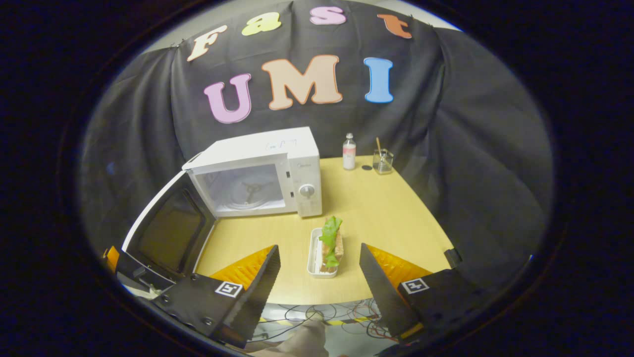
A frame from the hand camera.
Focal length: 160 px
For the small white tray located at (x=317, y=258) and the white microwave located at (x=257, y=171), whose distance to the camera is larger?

The white microwave.

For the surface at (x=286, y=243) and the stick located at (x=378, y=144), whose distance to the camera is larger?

The stick located at (x=378, y=144).

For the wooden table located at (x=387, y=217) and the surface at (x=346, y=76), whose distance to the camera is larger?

The surface at (x=346, y=76).

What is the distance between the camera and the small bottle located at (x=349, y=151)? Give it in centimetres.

70.6 centimetres.

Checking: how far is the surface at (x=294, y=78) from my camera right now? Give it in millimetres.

574 millimetres.

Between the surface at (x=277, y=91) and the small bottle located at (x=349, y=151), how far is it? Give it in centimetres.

47.1 centimetres.

